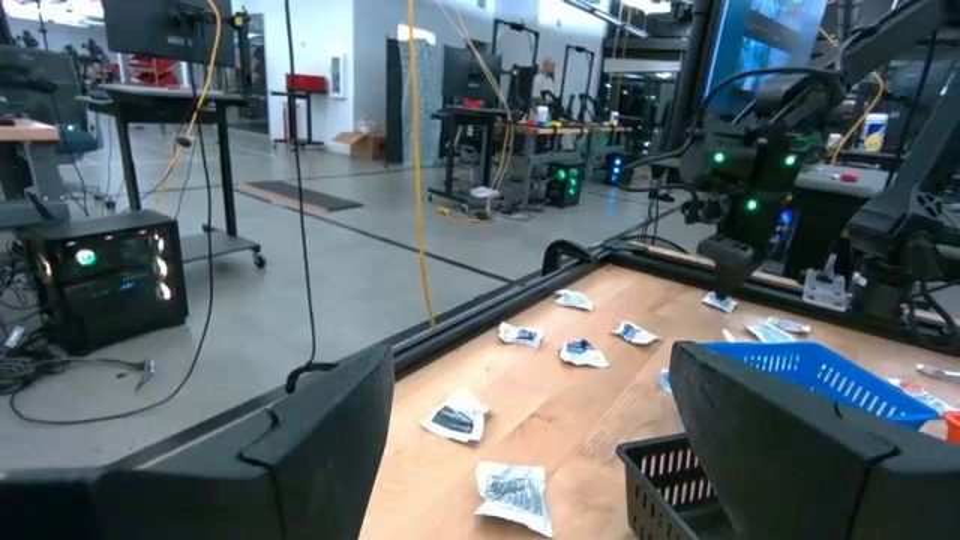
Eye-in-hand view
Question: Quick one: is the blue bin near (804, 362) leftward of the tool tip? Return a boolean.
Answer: false

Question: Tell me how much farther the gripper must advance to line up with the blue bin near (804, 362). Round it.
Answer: 28 centimetres more.

